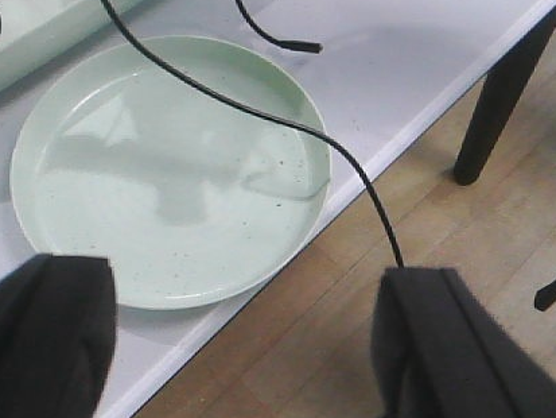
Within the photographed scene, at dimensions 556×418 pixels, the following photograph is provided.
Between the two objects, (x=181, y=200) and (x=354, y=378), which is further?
(x=354, y=378)

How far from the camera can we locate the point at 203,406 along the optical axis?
108.9 centimetres

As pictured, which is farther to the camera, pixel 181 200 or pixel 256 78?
pixel 256 78

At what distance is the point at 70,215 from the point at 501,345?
0.323 m

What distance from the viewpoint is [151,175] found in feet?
1.295

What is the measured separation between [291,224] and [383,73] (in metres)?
0.135

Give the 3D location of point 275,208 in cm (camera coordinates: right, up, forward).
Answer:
(-0.2, 0.0, 38.8)

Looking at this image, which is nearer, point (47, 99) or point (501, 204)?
point (47, 99)

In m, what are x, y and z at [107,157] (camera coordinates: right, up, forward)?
(-0.104, 0.032, 0.398)

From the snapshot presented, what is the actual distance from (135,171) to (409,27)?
8.74 inches

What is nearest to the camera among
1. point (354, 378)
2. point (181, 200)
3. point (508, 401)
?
point (508, 401)

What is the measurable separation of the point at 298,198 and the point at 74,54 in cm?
18.4

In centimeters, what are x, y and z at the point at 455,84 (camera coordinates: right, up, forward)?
(12.0, 8.4, 44.6)

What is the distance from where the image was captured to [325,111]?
1.406 feet

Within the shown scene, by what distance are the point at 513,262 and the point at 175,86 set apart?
959 millimetres

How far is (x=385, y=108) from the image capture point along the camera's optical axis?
1.420 feet

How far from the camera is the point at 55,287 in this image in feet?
0.333

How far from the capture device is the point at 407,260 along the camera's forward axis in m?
1.219

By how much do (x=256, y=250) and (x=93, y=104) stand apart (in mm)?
144

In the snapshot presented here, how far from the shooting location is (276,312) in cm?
116.7

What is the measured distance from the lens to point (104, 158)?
1.305 ft

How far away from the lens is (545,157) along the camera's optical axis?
1335mm

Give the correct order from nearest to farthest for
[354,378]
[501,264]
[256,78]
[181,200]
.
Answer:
[181,200] → [256,78] → [354,378] → [501,264]
